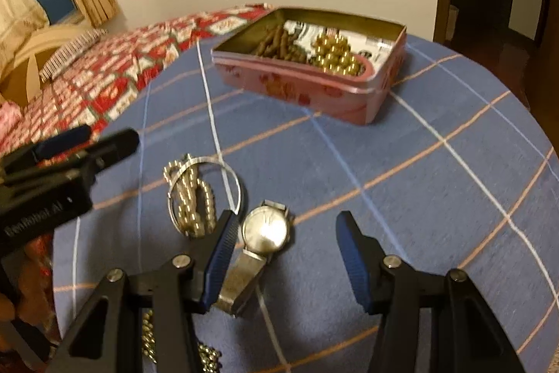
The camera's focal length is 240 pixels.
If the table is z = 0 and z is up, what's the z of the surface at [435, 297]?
Its height is 6.3 cm.
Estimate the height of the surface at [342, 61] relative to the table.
Its height is 2.1 cm.
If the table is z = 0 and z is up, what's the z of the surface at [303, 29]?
It's 1.8 cm up.
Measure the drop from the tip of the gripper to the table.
The tips are 2.8 cm up.
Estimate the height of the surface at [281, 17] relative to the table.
Its height is 3.7 cm.
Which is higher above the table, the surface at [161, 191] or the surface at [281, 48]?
The surface at [281, 48] is higher.
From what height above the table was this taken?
It's 14.9 cm up.
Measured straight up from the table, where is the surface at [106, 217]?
It's 0.0 cm up.
